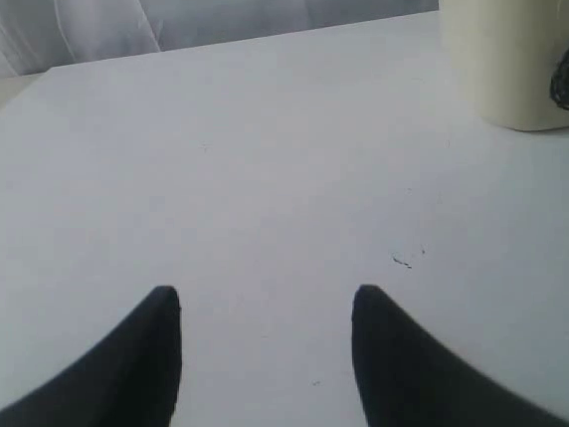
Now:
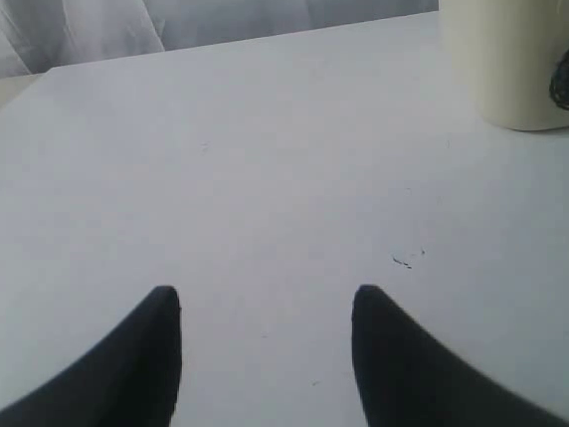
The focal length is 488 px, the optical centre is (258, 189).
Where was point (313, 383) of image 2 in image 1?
[314, 384]
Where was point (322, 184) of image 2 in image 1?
[322, 184]
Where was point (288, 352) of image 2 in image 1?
[289, 353]
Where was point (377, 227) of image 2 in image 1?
[377, 227]
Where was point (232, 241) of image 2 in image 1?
[231, 241]
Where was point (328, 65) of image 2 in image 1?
[327, 65]
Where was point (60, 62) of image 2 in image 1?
[56, 64]
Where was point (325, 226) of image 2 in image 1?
[325, 226]
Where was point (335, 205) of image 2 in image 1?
[335, 205]
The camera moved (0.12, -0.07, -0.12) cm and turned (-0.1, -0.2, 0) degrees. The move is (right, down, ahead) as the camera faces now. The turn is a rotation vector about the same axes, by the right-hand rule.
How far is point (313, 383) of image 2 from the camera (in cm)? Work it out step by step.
Same point in image 1: (314, 384)
Lens distortion: small
Without the rotation = (314, 384) rotated by (0.1, 0.2, 0) degrees = (316, 383)
Parallax in x = 316 - 313 = 3 px, too small to triangulate
Depth by eye ≈ 25.1 cm
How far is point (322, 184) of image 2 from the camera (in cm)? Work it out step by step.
Same point in image 1: (322, 184)
Lens distortion: small
Without the rotation = (322, 184) rotated by (0.1, 0.2, 0) degrees = (324, 183)
Parallax in x = 324 - 322 = 2 px, too small to triangulate
Depth by eye ≈ 39.5 cm
